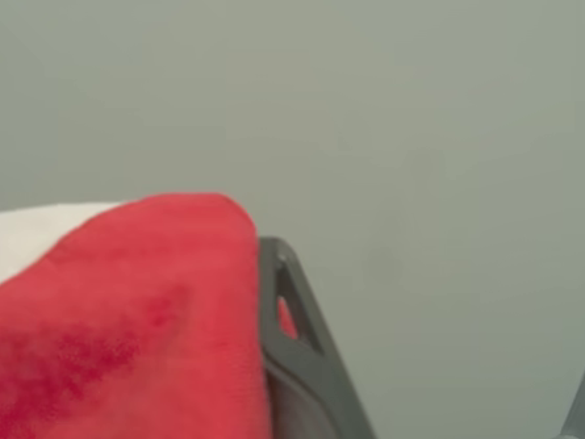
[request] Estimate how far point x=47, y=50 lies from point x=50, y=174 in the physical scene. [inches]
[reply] 4.7 inches.
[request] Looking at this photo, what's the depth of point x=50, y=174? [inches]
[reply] 23.8 inches.
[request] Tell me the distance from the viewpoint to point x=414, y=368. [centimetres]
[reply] 66.6 centimetres.
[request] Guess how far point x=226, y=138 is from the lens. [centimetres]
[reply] 58.9 centimetres.
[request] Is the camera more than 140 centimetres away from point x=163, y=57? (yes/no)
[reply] No.
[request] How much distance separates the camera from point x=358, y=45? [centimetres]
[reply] 55.7 centimetres.
